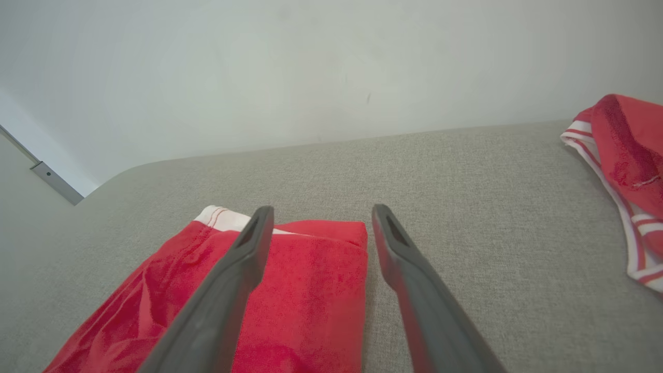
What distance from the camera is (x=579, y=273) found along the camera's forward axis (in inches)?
5.89

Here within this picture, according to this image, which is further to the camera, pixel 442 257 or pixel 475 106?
pixel 475 106

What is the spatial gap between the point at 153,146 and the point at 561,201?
834 millimetres

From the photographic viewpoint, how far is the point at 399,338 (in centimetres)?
15.6

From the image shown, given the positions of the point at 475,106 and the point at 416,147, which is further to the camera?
the point at 475,106

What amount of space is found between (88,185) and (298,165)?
38.78 inches

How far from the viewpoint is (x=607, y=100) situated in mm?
192

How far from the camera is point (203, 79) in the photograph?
513 millimetres

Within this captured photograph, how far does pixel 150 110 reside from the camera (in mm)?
600

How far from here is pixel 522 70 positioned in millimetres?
365

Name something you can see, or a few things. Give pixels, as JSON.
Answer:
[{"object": "garment", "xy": [305, 305]}]

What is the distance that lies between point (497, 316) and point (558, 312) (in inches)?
1.25

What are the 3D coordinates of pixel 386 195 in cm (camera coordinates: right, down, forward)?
(5.4, -1.1, 25.6)

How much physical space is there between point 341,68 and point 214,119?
31.7 centimetres

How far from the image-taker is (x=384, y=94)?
1.448 feet

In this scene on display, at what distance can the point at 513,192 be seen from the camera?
21.0 cm

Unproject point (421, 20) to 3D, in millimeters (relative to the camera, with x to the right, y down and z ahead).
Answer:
(129, -268, 361)

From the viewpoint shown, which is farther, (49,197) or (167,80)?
(49,197)
